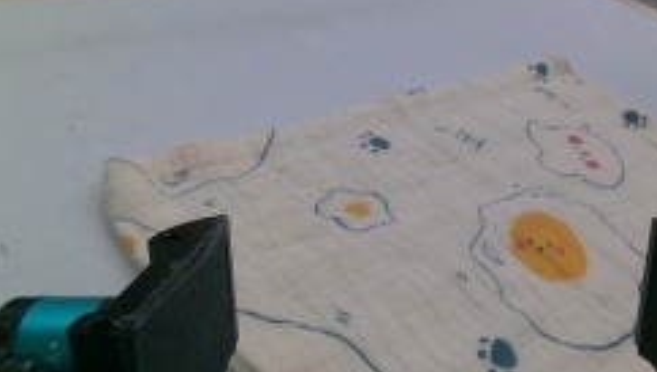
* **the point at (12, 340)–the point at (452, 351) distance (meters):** 0.138
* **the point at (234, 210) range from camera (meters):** 0.226
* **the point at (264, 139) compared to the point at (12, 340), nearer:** point at (12, 340)
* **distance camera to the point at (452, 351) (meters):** 0.184
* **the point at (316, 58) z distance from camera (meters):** 0.336
